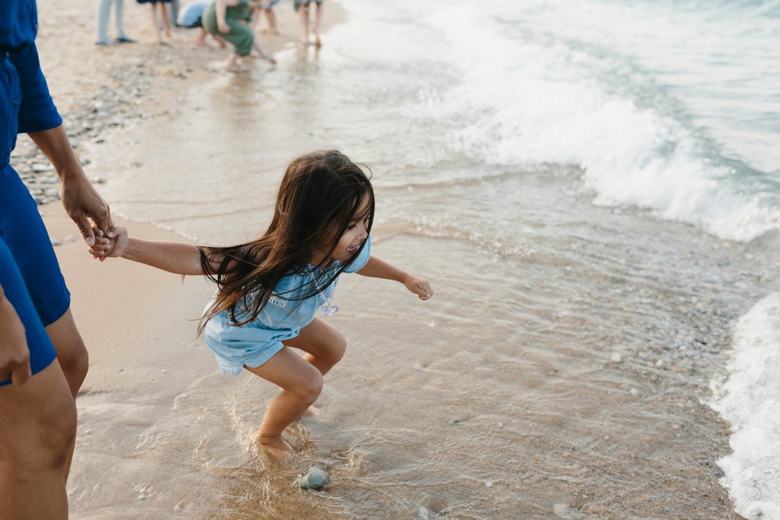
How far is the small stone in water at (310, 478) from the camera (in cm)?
268.9
